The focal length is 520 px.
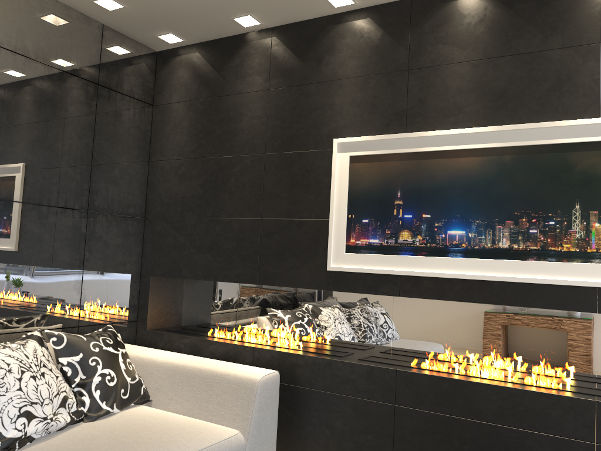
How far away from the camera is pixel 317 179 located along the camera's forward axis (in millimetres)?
3252

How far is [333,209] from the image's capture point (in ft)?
10.3

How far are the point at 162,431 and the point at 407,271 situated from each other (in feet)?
4.98

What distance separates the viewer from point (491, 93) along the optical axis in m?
2.77

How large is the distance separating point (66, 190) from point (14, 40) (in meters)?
0.93

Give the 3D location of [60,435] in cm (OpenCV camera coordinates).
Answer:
(-112, 98, 243)

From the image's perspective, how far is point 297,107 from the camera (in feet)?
11.0

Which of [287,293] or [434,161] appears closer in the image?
[434,161]

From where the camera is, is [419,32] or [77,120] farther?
[77,120]

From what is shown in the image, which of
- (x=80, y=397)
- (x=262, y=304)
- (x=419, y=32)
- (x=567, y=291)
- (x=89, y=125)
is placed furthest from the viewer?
(x=262, y=304)

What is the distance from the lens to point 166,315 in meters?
4.04

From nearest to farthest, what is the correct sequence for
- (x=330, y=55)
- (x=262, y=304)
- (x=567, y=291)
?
(x=567, y=291) → (x=330, y=55) → (x=262, y=304)

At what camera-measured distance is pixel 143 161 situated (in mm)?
3951

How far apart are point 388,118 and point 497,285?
112 cm

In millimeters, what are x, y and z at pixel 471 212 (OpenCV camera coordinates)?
(907, -67, 2760)

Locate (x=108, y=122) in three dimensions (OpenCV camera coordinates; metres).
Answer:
(-1.35, -0.73, 3.67)

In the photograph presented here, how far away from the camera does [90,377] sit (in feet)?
9.07

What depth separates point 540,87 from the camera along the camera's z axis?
2650 mm

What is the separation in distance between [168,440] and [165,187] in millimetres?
1969

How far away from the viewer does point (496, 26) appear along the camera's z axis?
9.14 ft

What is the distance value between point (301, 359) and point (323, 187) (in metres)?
1.07

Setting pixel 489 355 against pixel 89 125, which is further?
pixel 89 125

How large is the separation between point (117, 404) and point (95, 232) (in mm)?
1264
